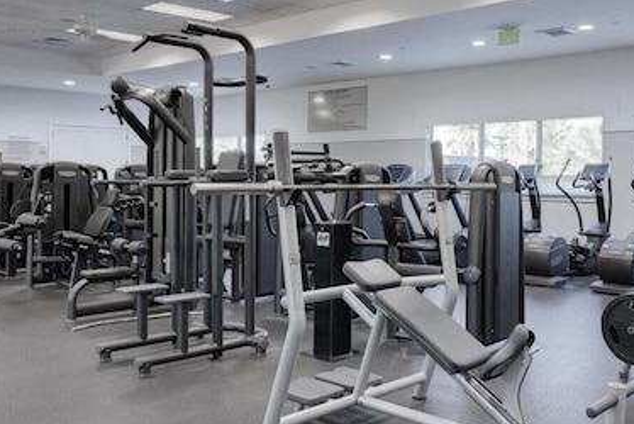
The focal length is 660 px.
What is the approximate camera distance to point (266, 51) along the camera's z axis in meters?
10.1

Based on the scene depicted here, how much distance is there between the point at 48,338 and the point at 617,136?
7610 millimetres

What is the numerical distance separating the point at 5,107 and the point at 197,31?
12.0 m

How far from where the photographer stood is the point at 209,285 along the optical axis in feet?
15.3

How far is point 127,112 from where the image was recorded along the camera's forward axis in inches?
195

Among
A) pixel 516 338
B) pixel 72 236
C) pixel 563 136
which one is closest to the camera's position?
pixel 516 338

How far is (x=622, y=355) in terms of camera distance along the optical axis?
367 centimetres

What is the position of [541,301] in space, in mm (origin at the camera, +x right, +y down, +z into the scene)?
(2339, 927, 6663)

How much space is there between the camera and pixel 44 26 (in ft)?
35.3

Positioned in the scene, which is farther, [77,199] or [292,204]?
[77,199]

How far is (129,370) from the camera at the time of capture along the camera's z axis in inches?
173

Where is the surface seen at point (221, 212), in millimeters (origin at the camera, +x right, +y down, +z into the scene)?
(-644, 7, 4683)

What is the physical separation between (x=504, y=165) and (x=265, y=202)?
234cm

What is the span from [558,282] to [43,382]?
5.63 metres

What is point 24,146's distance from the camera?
15.2 m

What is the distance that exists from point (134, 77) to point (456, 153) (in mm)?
6083

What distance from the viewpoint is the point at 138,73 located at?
1234 centimetres

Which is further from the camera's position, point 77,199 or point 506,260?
point 77,199

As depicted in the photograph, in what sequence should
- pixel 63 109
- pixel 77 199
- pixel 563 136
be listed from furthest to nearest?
pixel 63 109 > pixel 563 136 > pixel 77 199

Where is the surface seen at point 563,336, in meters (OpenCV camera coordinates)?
(1.97, 0.99, 5.08)

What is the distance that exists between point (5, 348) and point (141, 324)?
1059 millimetres

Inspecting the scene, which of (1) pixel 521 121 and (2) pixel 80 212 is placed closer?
(2) pixel 80 212

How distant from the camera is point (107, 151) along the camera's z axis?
16457 millimetres
